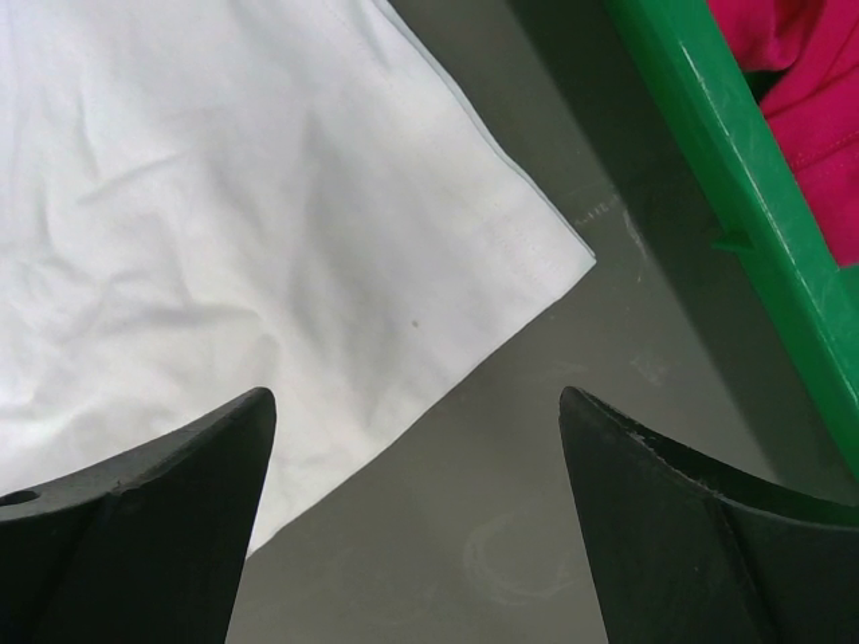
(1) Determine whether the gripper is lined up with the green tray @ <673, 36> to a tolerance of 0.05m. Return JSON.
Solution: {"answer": false}
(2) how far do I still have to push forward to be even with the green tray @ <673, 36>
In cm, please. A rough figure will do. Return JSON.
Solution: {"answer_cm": 5}
